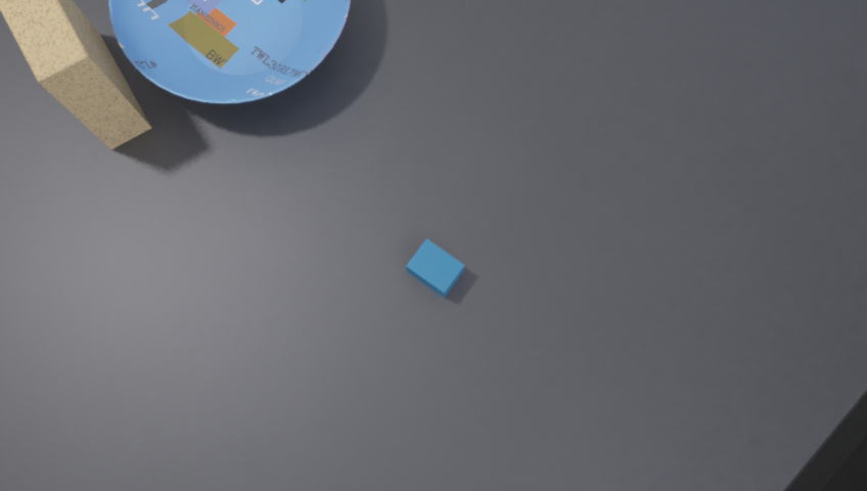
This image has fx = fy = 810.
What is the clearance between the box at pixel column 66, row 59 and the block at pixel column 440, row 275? about 7.0in
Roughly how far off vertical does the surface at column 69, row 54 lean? about 90 degrees
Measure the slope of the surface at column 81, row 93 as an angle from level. about 90 degrees
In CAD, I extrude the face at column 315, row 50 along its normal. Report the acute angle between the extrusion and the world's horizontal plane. about 45 degrees
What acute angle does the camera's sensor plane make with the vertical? about 76 degrees
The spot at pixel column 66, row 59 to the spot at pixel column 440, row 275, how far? about 8.7in
